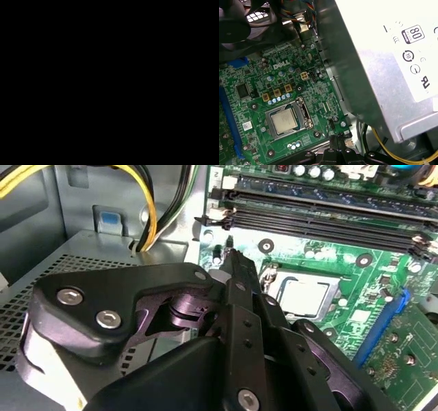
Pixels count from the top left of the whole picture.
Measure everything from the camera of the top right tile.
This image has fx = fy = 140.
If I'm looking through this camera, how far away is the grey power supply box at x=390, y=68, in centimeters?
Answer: 7.5 centimeters
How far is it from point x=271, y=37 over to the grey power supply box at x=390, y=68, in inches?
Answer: 5.5 inches
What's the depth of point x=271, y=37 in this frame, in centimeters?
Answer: 15.8 centimeters
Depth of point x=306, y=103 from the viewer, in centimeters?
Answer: 21.2 centimeters
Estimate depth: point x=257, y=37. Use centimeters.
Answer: 15.7 centimeters
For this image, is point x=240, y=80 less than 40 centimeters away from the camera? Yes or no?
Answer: yes
